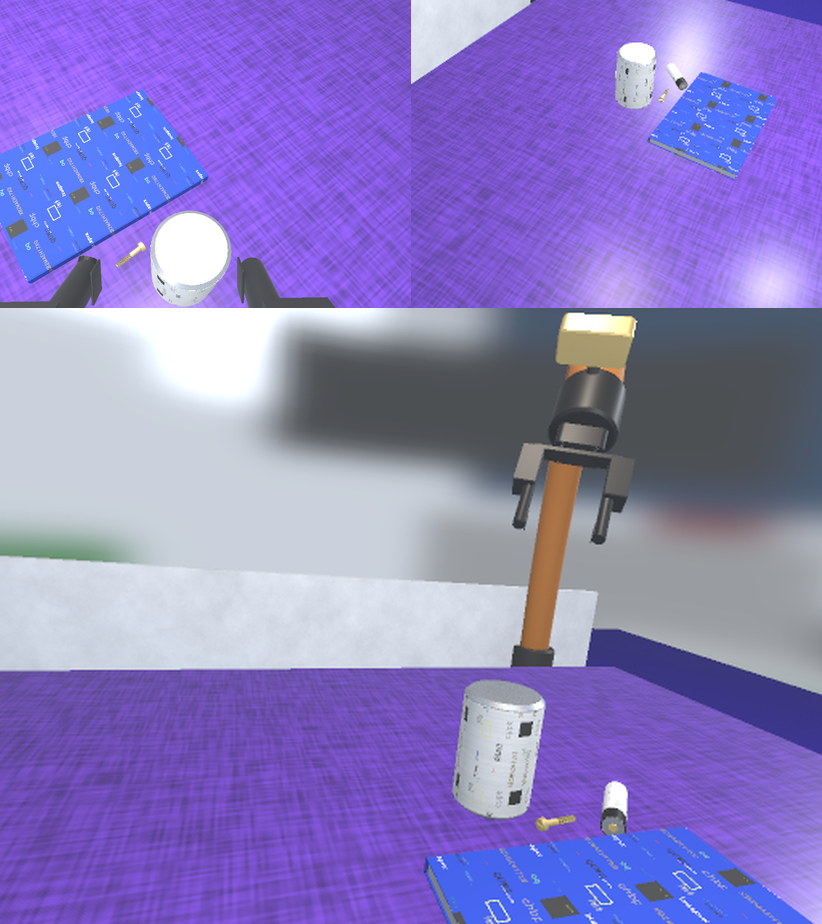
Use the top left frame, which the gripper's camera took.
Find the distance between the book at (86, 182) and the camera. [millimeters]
447 millimeters
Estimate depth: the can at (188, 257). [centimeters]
32.0 centimeters
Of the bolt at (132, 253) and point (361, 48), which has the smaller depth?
The bolt at (132, 253)
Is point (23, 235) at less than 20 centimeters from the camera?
No
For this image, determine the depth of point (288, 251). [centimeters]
44.9 centimeters
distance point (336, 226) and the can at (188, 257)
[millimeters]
239 millimeters
